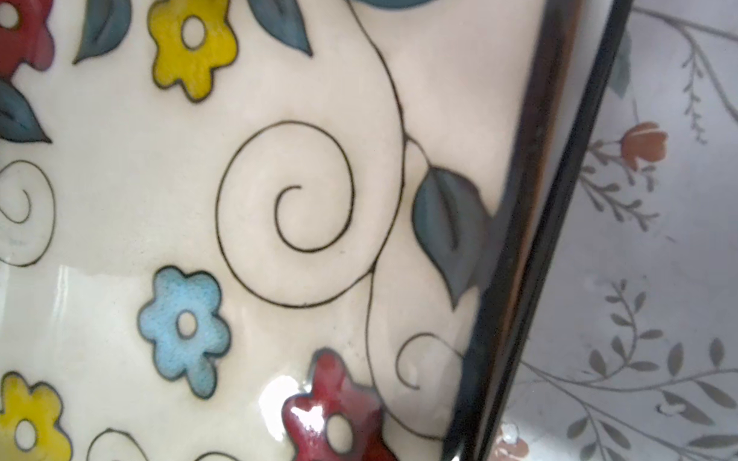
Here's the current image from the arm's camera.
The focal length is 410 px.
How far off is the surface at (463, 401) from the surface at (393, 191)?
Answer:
~0.047 meters
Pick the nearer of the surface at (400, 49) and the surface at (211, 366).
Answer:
the surface at (400, 49)
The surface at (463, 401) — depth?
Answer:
~0.083 meters
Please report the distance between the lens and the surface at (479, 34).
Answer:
~0.087 meters
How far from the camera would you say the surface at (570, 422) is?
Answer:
~0.114 meters
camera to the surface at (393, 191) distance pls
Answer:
~0.097 meters
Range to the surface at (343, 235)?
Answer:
~0.103 meters
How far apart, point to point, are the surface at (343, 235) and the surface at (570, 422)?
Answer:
~0.085 meters
